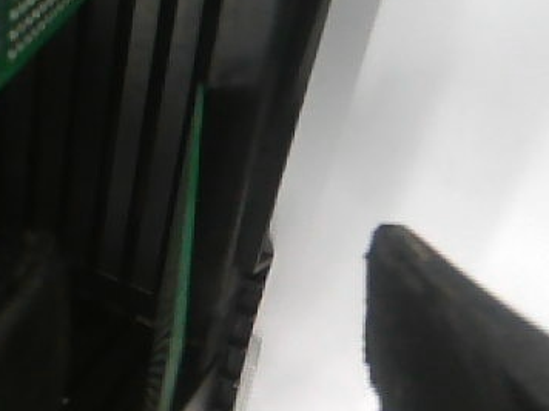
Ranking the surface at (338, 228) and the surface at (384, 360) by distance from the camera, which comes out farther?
The surface at (338, 228).
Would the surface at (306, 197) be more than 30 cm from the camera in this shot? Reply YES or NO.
NO.
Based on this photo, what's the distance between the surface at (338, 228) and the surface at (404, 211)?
1.7 cm.
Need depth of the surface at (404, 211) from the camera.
18.0 cm.
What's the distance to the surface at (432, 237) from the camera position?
18.1 cm.
